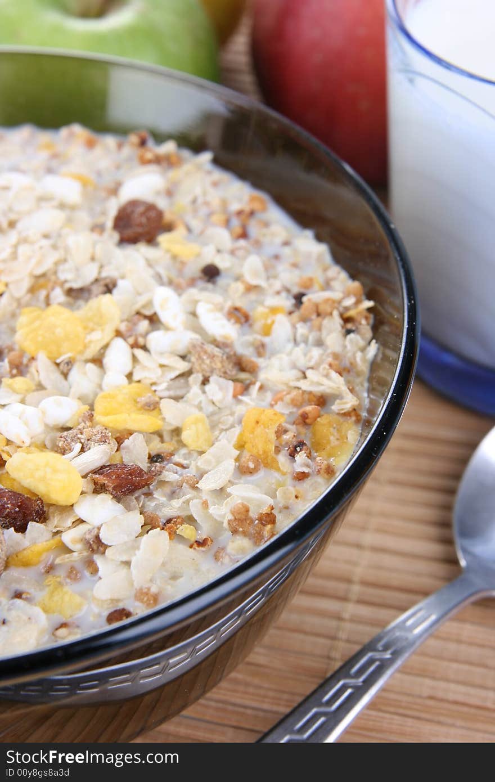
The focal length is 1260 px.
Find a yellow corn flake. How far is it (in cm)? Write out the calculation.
Position in the image: (46, 476)
Edges: (8, 459), (80, 492)
Size in the image = √((80 - 8)² + (492 - 459)²) = 79 px
Actual size ≈ 1.9 cm
Distance from the camera = focal length × actual size / size in the image = 1260 × 1.9 / 79 = 30.3 cm
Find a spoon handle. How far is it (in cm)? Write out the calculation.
Position in the image: (370, 668)
Edges: (273, 743), (475, 579)
Size in the image = √((475 - 273)² + (743 - 579)²) = 260 px
Actual size ≈ 6.8 cm
Distance from the camera = focal length × actual size / size in the image = 1260 × 6.8 / 260 = 33.0 cm
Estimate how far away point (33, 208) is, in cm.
37.4
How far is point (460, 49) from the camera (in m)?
0.378
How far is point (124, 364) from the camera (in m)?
0.330
